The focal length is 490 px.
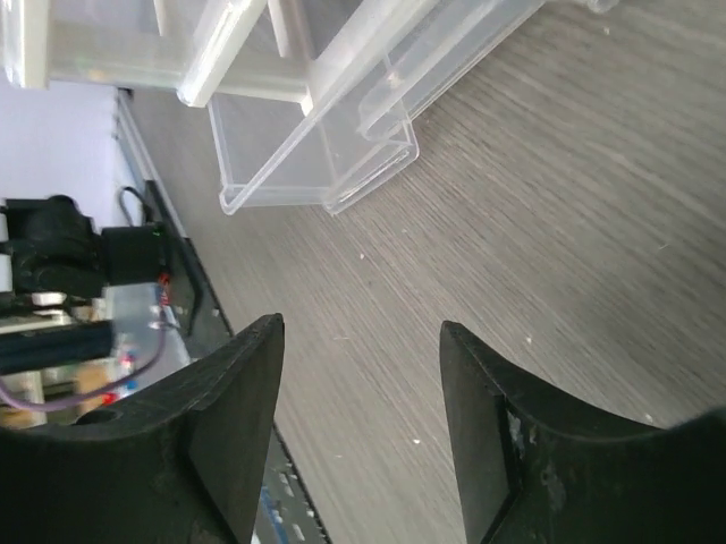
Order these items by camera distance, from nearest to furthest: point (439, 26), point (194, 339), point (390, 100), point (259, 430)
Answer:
point (259, 430)
point (439, 26)
point (390, 100)
point (194, 339)

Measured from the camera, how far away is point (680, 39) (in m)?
0.129

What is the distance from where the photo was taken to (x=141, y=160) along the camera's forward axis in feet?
2.014

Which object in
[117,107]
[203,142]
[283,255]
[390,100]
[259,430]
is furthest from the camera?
[117,107]

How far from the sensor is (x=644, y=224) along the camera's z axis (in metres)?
0.141

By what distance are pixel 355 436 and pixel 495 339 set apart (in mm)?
123

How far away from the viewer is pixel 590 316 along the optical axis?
6.18 inches

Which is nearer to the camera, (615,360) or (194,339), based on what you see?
(615,360)

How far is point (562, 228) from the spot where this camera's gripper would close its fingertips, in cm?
7.6

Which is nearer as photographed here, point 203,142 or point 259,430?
point 259,430

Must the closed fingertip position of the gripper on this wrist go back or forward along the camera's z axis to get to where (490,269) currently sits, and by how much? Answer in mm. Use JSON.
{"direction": "forward", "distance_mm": 39}

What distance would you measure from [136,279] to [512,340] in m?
0.429

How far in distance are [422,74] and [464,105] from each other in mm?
29

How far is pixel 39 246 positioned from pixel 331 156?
32.0 centimetres

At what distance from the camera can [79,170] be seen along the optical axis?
2.477 ft

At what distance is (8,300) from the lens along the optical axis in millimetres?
454

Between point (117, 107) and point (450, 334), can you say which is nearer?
point (450, 334)

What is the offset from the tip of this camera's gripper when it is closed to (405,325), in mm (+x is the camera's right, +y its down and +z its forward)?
(22, 8, 83)

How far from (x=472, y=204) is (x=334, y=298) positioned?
0.115 meters

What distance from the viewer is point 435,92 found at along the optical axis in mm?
203

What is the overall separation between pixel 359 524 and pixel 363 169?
0.201m

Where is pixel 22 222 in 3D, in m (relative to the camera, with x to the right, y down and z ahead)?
(-0.306, -0.044, 0.440)

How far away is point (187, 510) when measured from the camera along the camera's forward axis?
72 mm

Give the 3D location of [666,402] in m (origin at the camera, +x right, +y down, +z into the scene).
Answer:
(0.088, 0.038, 0.141)

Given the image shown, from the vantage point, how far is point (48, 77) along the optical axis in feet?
0.637

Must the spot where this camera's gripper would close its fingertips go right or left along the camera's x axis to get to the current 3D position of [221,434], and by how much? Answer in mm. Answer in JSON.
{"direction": "left", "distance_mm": 24}

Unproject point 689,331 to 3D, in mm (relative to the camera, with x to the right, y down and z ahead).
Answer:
(90, 17, 134)
